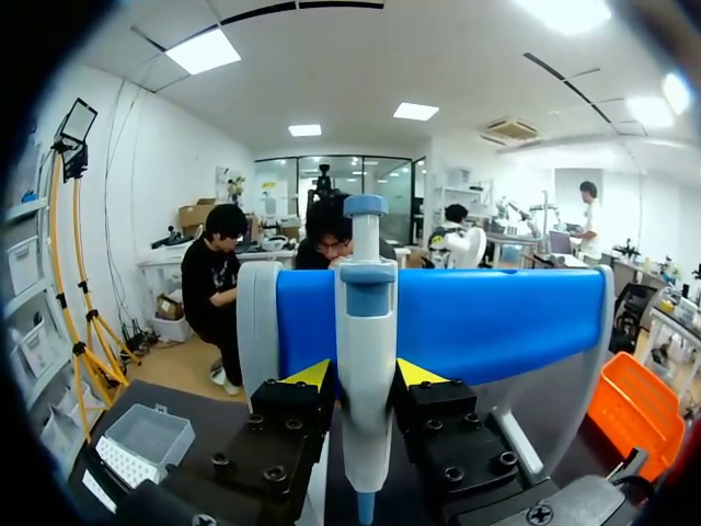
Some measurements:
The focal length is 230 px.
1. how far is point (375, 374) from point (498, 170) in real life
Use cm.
557.7 cm
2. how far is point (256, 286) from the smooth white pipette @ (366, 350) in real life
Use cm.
6.0 cm
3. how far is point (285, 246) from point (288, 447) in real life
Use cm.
166.9 cm
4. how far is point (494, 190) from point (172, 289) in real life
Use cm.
590.2 cm
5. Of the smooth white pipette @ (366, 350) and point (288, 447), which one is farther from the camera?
the smooth white pipette @ (366, 350)
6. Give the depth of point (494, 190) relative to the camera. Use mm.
4247 mm
